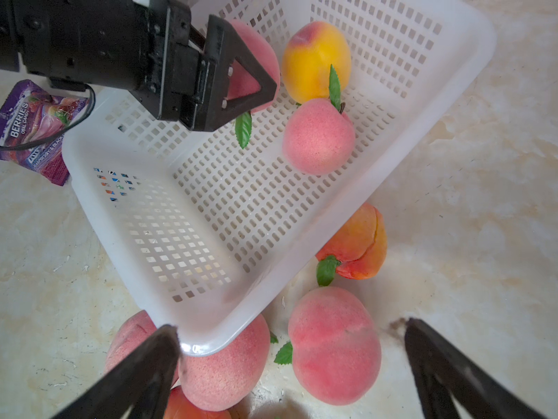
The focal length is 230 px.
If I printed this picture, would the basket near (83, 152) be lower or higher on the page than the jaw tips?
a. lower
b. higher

b

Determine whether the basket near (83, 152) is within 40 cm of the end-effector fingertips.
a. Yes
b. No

a

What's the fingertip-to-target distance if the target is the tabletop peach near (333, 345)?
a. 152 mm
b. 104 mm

b

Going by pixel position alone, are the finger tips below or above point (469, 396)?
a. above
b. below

a

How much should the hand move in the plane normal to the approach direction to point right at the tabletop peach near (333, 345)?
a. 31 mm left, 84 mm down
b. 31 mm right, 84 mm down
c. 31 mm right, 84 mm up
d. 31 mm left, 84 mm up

b

